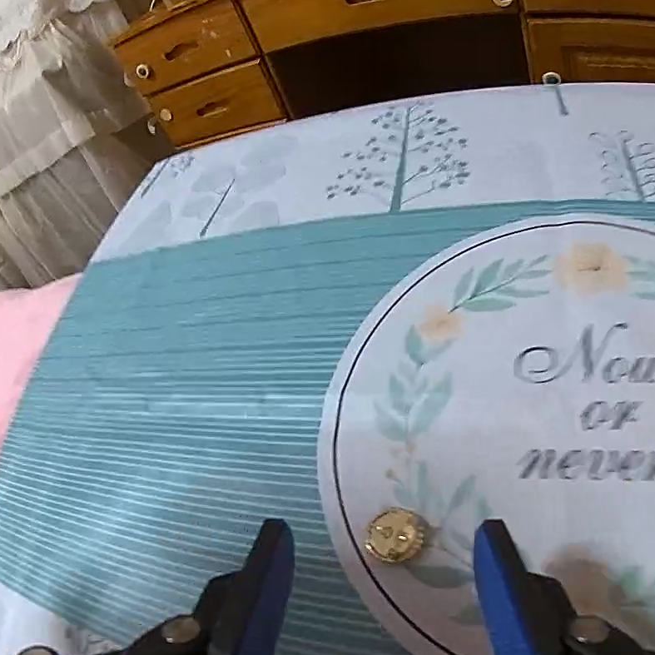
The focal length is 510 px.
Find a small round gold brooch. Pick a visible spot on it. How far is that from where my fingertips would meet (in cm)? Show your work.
Where the fingertips would meet: at (387, 539), depth ≈ 12.9 cm
Small round gold brooch: at (396, 534), depth ≈ 16.5 cm
Ahead = object depth - fingertip depth = 16.5 - 12.9 = 3.6 cm
Right of the fingertips ≈ 0.3 cm
Down from the fingertips ≈ 0.8 cm
Straight-line distance = √(ahead² + right² + down²) = √(3.6² + 0.3² + 0.8²) = 3.7 cm
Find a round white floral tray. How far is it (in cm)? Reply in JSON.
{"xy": [557, 426], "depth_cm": 17.0}
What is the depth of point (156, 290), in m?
0.281
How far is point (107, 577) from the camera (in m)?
0.189
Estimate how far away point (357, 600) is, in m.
0.159
